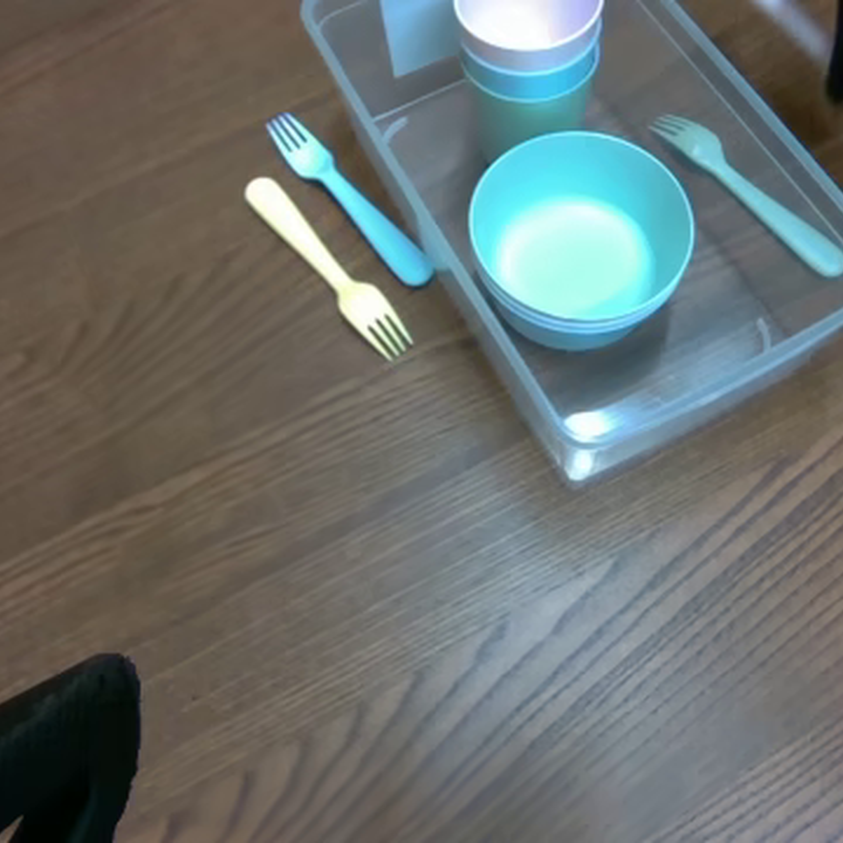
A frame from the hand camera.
Considering only the image, should the blue bowl near x=581, y=211 be slid left or right to align with the gripper? Return JSON.
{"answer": "left"}
is the pink cup too far away for the fingertips if they can only reach 0.2 metres? Return JSON.
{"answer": true}
The pink cup won't move. To reach it, does the blue bowl near x=581, y=211 go up or down in the image? Return JSON.
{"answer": "up"}
If the camera-carrying gripper advances 0.7 metres, do the fingertips travel past the point even with the blue bowl near x=581, y=211? Return JSON.
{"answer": true}
